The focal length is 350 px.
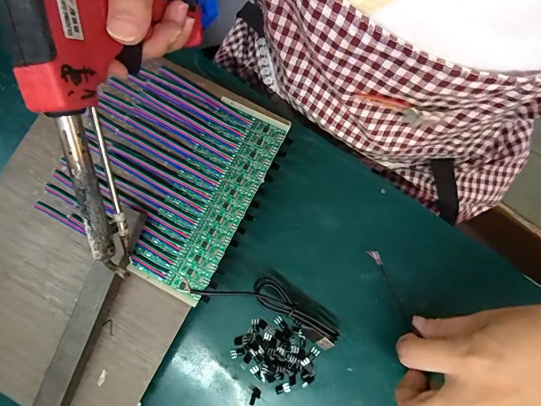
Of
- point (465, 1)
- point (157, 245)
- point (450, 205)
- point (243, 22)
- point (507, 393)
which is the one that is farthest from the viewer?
point (243, 22)

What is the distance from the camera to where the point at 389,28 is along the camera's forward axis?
0.202 meters

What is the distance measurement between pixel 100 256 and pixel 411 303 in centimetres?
24.9

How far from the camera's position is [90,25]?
0.179m

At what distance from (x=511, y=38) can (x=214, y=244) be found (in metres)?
0.227

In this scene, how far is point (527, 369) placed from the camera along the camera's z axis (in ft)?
0.652

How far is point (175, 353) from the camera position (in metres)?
0.296

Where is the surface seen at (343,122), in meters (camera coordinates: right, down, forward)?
(0.067, -0.074, 0.320)

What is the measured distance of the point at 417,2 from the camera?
18.9 cm

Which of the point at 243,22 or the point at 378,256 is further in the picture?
the point at 243,22

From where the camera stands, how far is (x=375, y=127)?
0.968 ft

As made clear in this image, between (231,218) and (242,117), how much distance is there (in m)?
0.088

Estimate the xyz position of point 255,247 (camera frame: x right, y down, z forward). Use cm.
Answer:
(-1.4, 4.1, 31.6)

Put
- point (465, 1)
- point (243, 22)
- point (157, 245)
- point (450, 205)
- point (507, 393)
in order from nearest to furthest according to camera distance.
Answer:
point (465, 1), point (507, 393), point (157, 245), point (450, 205), point (243, 22)

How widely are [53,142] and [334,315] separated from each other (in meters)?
0.284

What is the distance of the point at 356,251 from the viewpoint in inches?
11.94

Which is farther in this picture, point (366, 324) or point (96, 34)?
point (366, 324)

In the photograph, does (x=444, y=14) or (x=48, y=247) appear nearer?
(x=444, y=14)

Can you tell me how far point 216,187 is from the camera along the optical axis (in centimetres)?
28.7

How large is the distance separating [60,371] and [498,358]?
0.293 meters

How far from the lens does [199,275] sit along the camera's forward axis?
0.273 meters

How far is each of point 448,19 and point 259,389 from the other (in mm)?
294

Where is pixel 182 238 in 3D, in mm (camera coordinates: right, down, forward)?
(-72, 29, 280)
